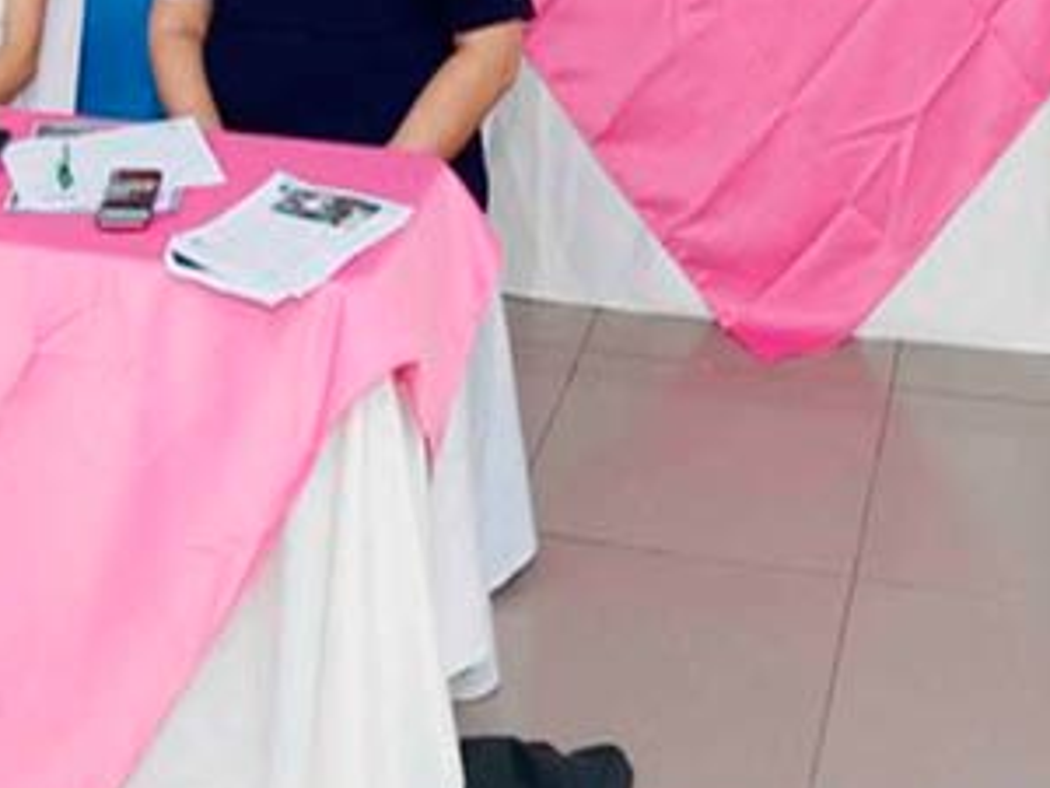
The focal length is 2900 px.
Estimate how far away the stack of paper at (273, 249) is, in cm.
316.2
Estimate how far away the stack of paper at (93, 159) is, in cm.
336.7
